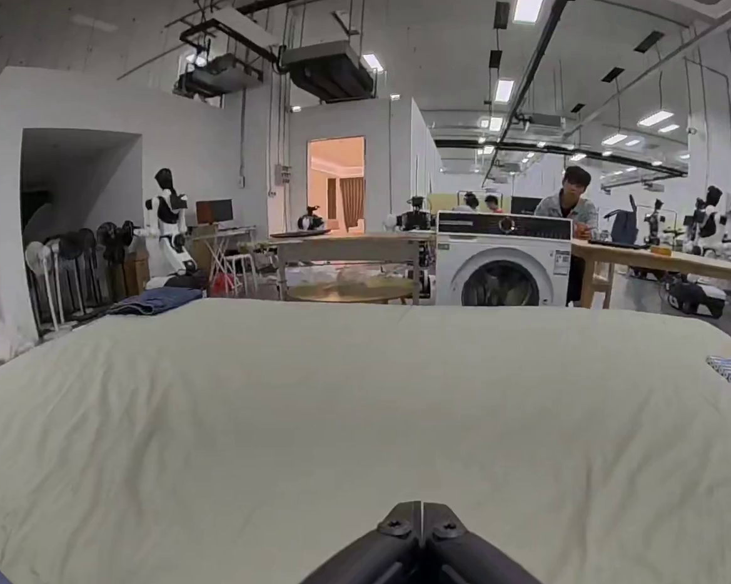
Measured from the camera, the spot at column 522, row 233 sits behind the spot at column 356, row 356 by 726 mm.
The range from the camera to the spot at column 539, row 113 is 7392 mm.
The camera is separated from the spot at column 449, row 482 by 312 mm.
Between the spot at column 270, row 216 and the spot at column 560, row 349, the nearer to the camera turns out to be the spot at column 560, row 349.
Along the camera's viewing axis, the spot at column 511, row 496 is 280 mm out.
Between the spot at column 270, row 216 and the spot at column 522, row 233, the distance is 5473 mm.
